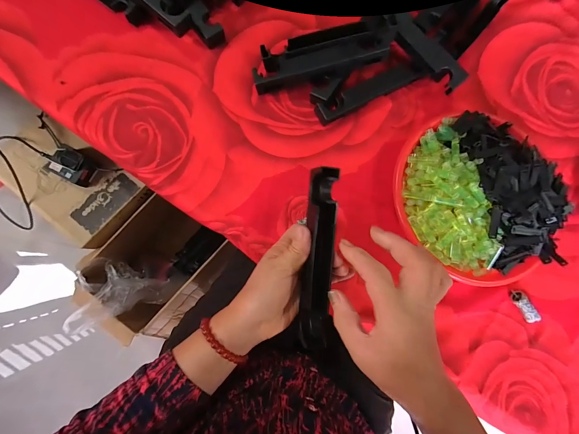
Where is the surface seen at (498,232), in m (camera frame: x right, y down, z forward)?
(0.282, 0.021, 0.370)

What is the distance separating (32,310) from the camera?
6.884ft

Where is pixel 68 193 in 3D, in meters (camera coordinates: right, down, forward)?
(-0.558, -0.059, 0.692)

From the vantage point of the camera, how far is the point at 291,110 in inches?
17.06

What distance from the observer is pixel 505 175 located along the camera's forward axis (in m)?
0.36

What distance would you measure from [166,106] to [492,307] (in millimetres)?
575

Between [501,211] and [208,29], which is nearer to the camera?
[501,211]

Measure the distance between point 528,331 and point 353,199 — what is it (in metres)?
0.33

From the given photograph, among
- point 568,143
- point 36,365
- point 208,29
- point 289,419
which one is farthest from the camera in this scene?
point 36,365

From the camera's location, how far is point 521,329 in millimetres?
406

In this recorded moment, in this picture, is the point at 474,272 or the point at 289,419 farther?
the point at 474,272

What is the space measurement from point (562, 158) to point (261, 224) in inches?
20.57

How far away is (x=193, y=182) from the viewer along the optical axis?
406 millimetres

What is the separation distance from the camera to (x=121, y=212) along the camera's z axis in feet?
2.31

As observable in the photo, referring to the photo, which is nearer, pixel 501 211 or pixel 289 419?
pixel 289 419

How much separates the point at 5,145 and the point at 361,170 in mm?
886

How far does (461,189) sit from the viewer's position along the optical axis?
0.37 m

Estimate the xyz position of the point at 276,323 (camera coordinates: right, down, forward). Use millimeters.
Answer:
(-13, 113, 291)

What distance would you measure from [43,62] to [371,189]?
529 mm

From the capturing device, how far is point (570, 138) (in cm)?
46.1

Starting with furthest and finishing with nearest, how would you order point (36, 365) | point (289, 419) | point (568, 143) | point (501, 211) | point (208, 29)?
point (36, 365) > point (568, 143) > point (208, 29) > point (501, 211) > point (289, 419)

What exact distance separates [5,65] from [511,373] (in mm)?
878

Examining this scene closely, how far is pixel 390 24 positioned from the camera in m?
0.39
